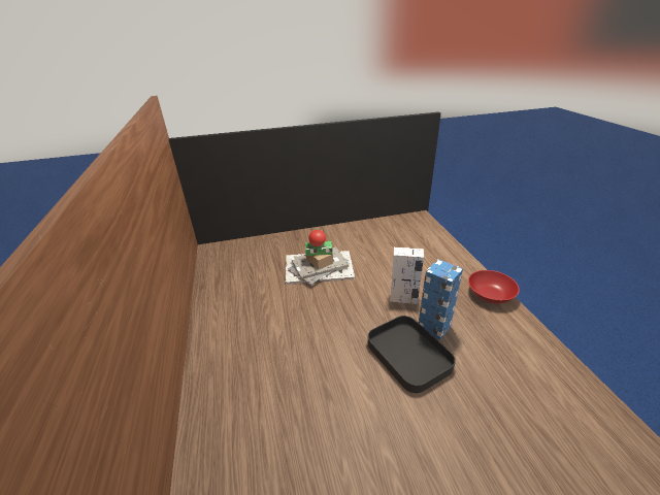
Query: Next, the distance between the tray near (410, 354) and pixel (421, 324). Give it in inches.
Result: approx. 4.1 inches
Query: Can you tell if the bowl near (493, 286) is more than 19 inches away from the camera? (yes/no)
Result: yes
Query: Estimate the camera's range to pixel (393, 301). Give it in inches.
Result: approx. 46.4 inches
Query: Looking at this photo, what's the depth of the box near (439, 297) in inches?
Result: approx. 38.2 inches
